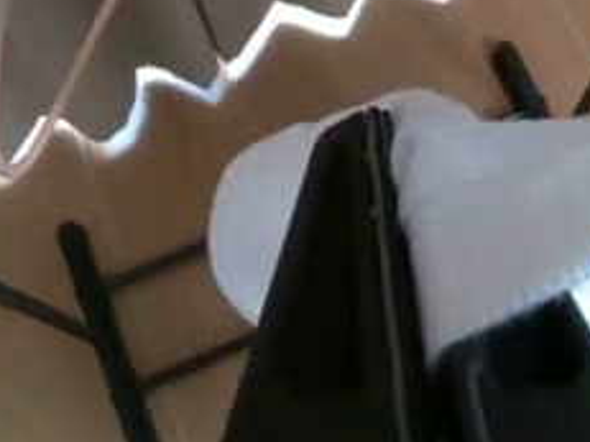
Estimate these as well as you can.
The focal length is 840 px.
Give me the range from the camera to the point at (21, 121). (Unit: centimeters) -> 126.6 centimeters, roughly.
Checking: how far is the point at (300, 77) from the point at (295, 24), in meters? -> Around 0.094 meters.
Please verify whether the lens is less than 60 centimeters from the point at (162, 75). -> No
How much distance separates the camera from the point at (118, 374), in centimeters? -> The point at (118, 374) sits about 124.4 centimeters away.
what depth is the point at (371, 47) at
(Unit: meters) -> That's 1.372 meters.
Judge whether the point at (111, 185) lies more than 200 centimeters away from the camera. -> No
